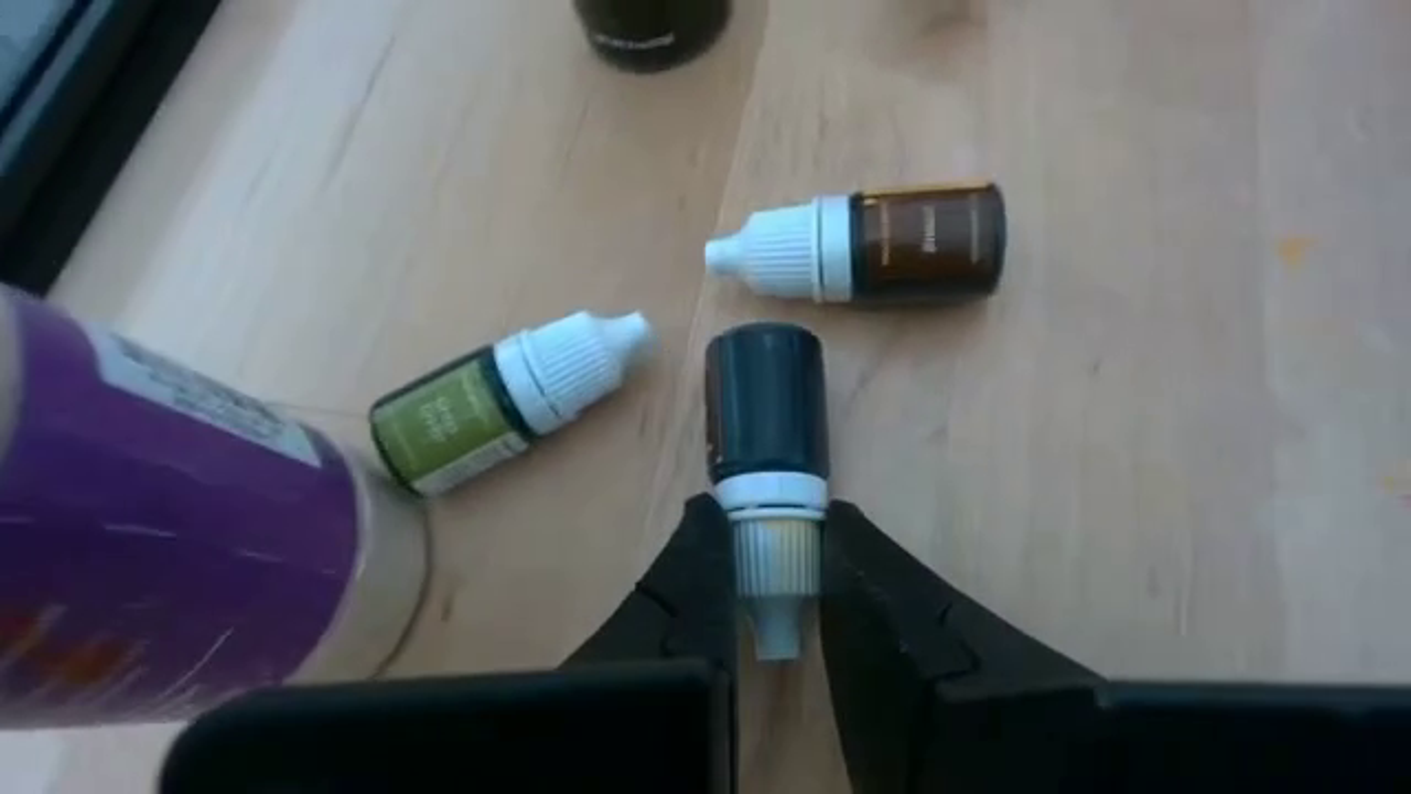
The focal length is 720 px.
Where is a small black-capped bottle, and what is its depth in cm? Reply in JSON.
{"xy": [669, 40], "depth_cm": 14.9}
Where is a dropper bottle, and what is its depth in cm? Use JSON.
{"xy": [766, 400], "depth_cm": 10.2}
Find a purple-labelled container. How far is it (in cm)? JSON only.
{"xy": [212, 552], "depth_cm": 8.1}
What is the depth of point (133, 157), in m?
0.176
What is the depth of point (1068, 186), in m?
0.125
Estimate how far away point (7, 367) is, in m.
0.064
